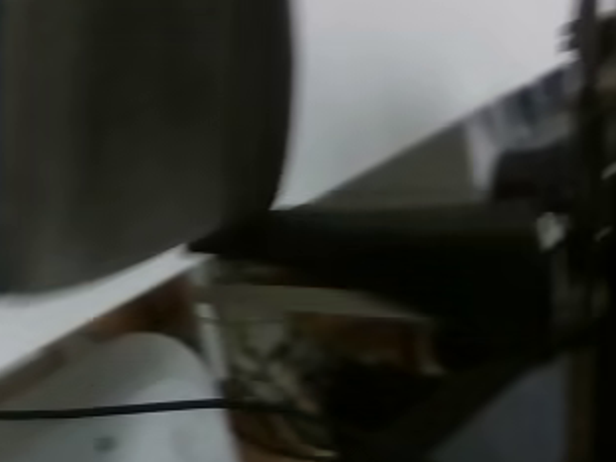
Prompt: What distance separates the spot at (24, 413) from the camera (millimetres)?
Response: Close to 598 mm.

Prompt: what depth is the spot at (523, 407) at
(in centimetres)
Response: About 62 cm from the camera.

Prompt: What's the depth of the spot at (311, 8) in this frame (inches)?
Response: That's 21 in.

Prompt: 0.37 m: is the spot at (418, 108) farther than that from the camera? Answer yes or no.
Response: yes

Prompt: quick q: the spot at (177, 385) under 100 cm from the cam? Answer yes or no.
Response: yes

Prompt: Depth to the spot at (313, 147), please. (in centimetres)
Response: 52 cm.

